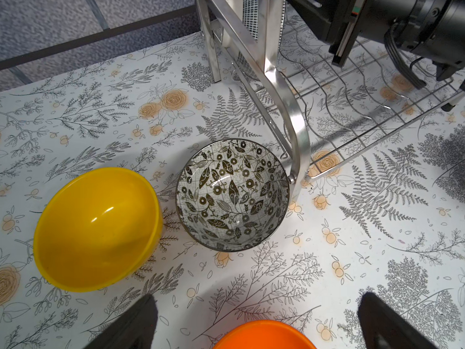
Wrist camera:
Question: Does dragging the yellow bowl seen at 99,228 leftward take it away from the middle of the image?
1: yes
2: no
Answer: 1

Question: Which side of the photo is the yellow bowl seen at 99,228 on, left or right?
1: right
2: left
Answer: 2

